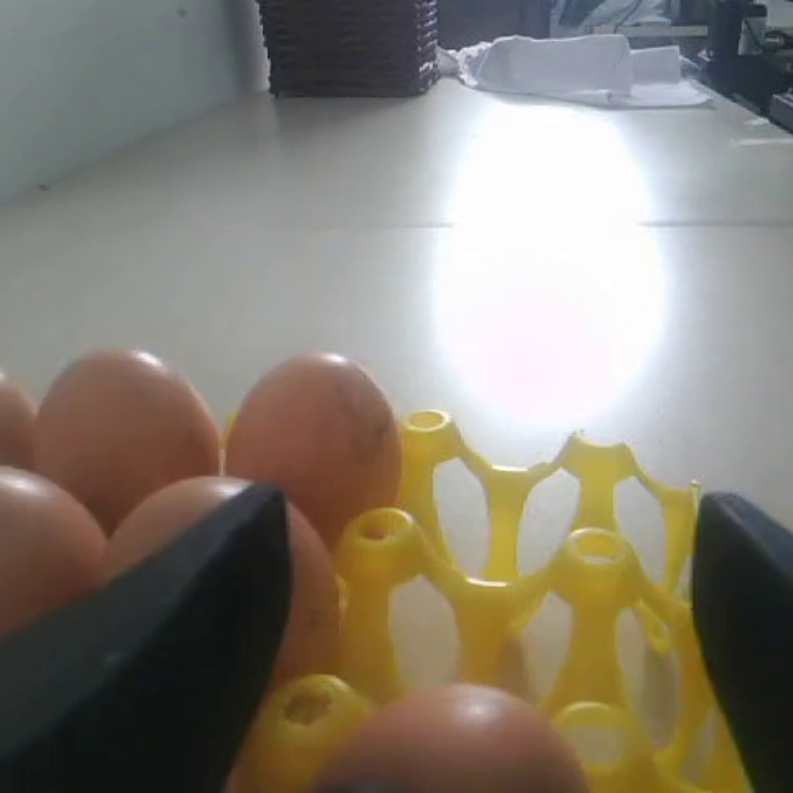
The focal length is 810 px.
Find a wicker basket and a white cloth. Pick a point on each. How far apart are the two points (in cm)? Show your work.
Wicker basket: pixel (349, 40), depth: about 115.9 cm
White cloth: pixel (555, 68), depth: about 121.6 cm
Difference across the image: about 29.7 cm
Depth difference = 121.6 - 115.9 = 5.7 cm
Straight-line distance = sqrt(difference across the image^2 + depth difference^2) = sqrt(29.7^2 + 5.7^2) = 30.2 cm
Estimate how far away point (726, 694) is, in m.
0.105
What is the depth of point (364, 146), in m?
0.867
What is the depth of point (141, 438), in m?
0.194
